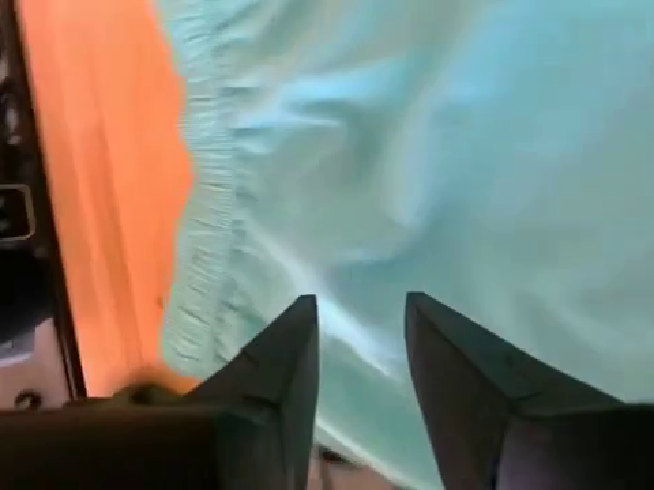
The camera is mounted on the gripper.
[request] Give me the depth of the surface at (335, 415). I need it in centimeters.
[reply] 21.3
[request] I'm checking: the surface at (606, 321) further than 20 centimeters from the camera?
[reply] no
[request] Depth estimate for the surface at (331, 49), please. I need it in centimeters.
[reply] 20.0
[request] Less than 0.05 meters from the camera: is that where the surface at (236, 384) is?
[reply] no
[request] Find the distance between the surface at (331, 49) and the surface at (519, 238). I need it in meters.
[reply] 0.116
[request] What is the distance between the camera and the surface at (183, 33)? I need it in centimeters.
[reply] 24.9
